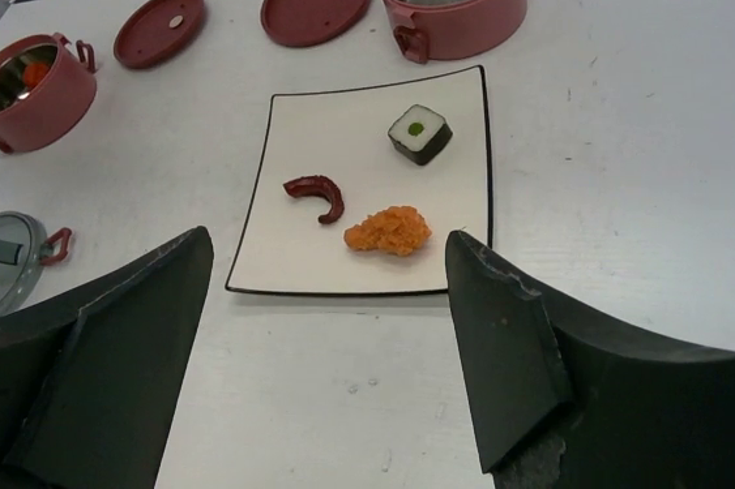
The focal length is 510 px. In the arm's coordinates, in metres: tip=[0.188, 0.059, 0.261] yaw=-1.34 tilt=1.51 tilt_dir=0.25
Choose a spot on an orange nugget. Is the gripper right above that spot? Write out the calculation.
Orange nugget: pixel (398, 231)
Where the gripper would land: (452, 414)
Gap right in the image ≈ -0.020 m
Gap up in the image ≈ 0.120 m
Image right, in the arm's axes = (cos(yaw), sin(yaw)) = (cos(-1.34), sin(-1.34)) = (0.229, -0.973)
Image up, in the arm's axes = (-sin(yaw), cos(yaw)) = (0.973, 0.229)
Move = gap right * image right + gap up * image up = -0.020 * (0.229, -0.973) + 0.120 * (0.973, 0.229) = (0.112, 0.047) m
New position = tip + move = (0.188, 0.059) + (0.112, 0.047) = (0.300, 0.106) m
Distance to move = sqrt(0.112^2 + 0.047^2) = 0.121 m
Lined up (within 0.02 m)? 0.121 >= 0.02, so no
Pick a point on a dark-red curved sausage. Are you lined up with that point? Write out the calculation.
Dark-red curved sausage: pixel (310, 185)
Where the gripper would land: (452, 414)
Gap right in the image ≈ -0.101 m
Gap up in the image ≈ 0.190 m
Image right, in the arm's axes = (cos(yaw), sin(yaw)) = (cos(-1.34), sin(-1.34)) = (0.229, -0.973)
Image up, in the arm's axes = (-sin(yaw), cos(yaw)) = (0.973, 0.229)
Move = gap right * image right + gap up * image up = -0.101 * (0.229, -0.973) + 0.190 * (0.973, 0.229) = (0.162, 0.142) m
New position = tip + move = (0.188, 0.059) + (0.162, 0.142) = (0.350, 0.201) m
Distance to move = sqrt(0.162^2 + 0.142^2) = 0.215 m
Lined up (within 0.02 m)? 0.215 >= 0.02, so no
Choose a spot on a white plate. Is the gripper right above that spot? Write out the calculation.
White plate: pixel (329, 133)
Where the gripper would land: (452, 414)
Gap right in the image ≈ -0.088 m
Gap up in the image ≈ 0.256 m
Image right, in the arm's axes = (cos(yaw), sin(yaw)) = (cos(-1.34), sin(-1.34)) = (0.229, -0.973)
Image up, in the arm's axes = (-sin(yaw), cos(yaw)) = (0.973, 0.229)
Move = gap right * image right + gap up * image up = -0.088 * (0.229, -0.973) + 0.256 * (0.973, 0.229) = (0.229, 0.144) m
New position = tip + move = (0.188, 0.059) + (0.229, 0.144) = (0.417, 0.203) m
Distance to move = sqrt(0.229^2 + 0.144^2) = 0.271 m
Lined up (within 0.02 m)? 0.271 >= 0.02, so no
